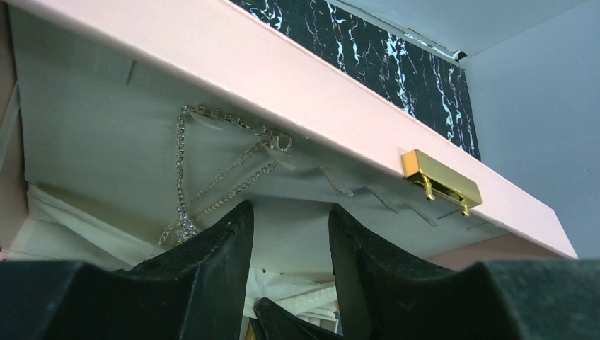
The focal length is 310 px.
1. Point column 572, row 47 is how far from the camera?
556mm
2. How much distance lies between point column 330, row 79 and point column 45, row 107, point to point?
96mm
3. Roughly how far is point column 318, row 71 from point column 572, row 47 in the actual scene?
703mm
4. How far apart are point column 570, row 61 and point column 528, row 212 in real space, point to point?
603mm
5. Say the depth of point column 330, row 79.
106mm
